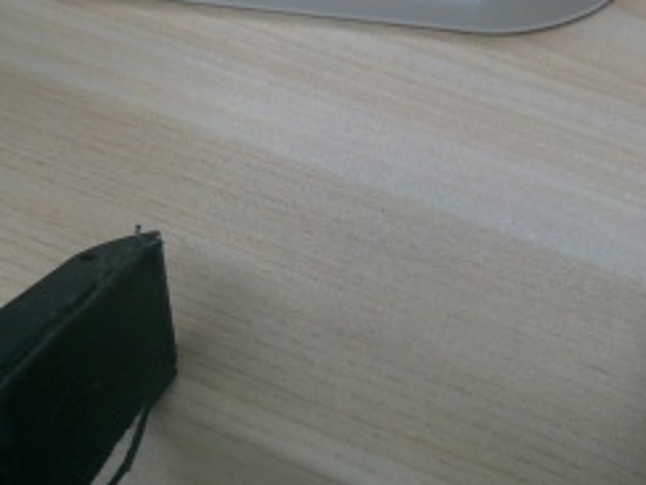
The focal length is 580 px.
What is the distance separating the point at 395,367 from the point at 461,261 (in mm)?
23

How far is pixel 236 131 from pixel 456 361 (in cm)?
6.4

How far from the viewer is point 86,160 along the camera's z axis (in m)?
0.123

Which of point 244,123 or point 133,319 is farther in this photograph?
point 244,123

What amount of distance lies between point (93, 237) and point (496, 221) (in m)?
0.076

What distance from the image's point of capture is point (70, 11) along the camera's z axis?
14.1cm

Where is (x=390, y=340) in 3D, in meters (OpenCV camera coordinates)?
(0.012, 0.017, 0.099)

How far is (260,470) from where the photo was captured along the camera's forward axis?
0.094m

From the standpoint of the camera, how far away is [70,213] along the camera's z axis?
11.8cm

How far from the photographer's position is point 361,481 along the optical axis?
0.091 meters

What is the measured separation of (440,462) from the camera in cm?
9.0

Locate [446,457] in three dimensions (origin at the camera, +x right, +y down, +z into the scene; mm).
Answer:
(20, 34, 90)

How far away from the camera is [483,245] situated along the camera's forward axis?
0.104 m

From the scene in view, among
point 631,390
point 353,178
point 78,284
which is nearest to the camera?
point 78,284

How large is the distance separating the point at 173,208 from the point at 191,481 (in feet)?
0.161

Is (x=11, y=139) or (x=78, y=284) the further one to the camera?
(x=11, y=139)

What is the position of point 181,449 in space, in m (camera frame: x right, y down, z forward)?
(-0.022, 0.033, 0.097)

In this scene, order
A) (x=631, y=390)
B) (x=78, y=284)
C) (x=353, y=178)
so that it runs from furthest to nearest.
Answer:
(x=353, y=178) → (x=631, y=390) → (x=78, y=284)

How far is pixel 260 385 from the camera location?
0.325 feet

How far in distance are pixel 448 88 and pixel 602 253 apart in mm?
47

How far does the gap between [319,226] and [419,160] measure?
0.024 meters

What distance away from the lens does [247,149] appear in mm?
119

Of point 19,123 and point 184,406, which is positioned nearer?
point 184,406
